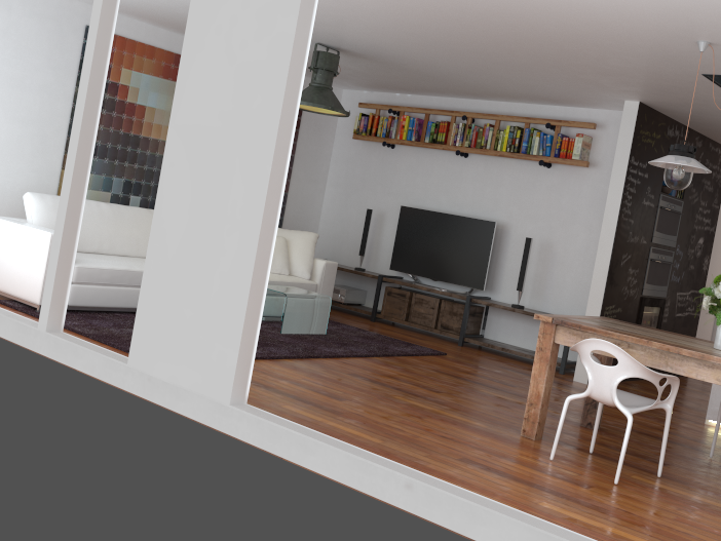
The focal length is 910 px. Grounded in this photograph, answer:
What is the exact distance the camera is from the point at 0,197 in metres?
7.87

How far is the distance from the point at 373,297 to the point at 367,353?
113 inches

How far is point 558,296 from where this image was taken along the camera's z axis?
870 cm

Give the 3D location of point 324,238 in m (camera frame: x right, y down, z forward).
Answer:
(-0.42, -0.38, 10.74)

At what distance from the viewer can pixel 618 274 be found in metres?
7.96

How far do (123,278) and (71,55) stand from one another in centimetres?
225

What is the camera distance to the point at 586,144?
27.9ft

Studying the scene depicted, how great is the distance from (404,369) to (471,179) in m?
3.04

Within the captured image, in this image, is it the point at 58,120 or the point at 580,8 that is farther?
the point at 58,120

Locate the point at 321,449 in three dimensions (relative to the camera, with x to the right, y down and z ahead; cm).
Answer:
(-16, 77, 400)

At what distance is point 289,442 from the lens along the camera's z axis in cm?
414

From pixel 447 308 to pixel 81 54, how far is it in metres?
4.17

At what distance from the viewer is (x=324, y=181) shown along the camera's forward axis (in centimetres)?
1073

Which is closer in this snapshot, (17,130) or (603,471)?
(603,471)

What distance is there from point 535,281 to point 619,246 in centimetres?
118

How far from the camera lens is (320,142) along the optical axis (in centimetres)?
1057

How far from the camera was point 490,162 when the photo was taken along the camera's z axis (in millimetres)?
9299

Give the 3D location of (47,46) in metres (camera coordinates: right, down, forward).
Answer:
(-2.66, -1.91, 7.92)

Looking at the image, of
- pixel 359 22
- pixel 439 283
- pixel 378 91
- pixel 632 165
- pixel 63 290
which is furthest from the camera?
pixel 378 91

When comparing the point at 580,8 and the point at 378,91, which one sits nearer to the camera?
the point at 580,8

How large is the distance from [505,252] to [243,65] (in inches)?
206

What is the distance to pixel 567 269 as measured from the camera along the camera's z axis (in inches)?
341

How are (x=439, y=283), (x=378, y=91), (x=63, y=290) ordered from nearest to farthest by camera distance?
(x=63, y=290) < (x=439, y=283) < (x=378, y=91)
